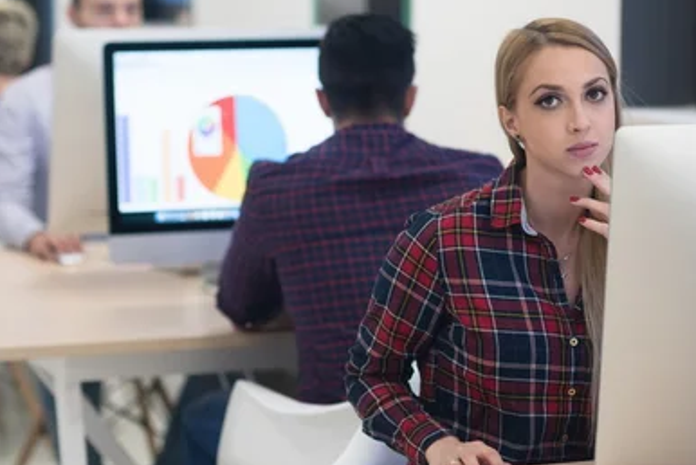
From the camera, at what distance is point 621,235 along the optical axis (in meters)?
2.73

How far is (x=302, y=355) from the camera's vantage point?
439 centimetres

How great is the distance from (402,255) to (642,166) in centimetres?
61

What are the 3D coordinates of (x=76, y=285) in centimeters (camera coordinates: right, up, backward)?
(-56, -11, -530)

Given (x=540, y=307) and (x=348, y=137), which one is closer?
(x=540, y=307)

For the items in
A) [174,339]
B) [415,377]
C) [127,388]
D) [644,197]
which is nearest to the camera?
[644,197]

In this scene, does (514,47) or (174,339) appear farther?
(174,339)

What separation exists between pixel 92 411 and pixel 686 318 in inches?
102

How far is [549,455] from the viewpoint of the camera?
332 centimetres

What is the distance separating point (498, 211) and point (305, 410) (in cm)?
109

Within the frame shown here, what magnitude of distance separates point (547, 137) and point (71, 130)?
88.9 inches

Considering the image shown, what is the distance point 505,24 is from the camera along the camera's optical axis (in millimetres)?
6323

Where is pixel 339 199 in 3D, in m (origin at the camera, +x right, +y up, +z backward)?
(-0.01, 0.06, -4.29)

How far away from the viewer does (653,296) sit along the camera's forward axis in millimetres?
2726

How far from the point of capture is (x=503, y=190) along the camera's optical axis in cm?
323

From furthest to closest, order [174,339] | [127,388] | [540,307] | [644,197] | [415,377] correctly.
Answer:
[127,388] > [174,339] > [415,377] > [540,307] > [644,197]

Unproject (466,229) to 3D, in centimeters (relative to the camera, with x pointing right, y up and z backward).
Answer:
(15, 0, -323)

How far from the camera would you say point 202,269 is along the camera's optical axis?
543cm

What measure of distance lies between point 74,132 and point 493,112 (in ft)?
4.64

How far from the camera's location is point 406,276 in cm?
327

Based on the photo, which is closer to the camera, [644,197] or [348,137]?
[644,197]

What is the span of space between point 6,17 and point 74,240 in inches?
56.8

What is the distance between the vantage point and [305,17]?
30.1 feet
